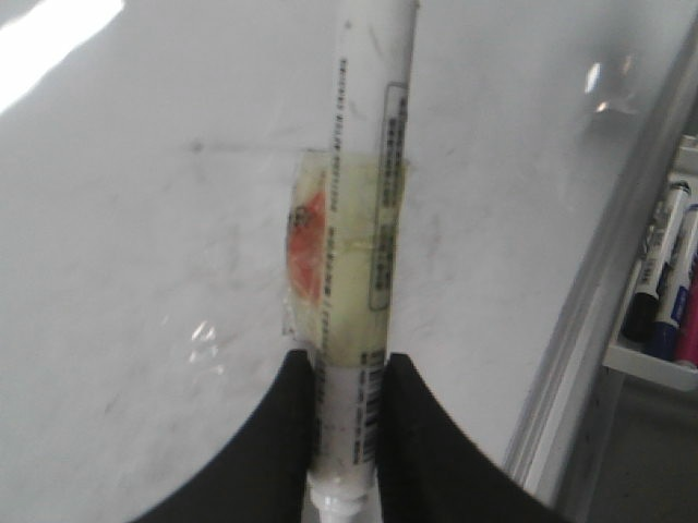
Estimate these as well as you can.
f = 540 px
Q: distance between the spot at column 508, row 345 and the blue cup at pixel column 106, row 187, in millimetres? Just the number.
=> no blue cup visible
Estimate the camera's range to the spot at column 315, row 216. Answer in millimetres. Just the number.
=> 109
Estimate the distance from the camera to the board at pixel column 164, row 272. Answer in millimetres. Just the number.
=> 146
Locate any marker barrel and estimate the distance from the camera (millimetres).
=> column 364, row 218, 103 mm
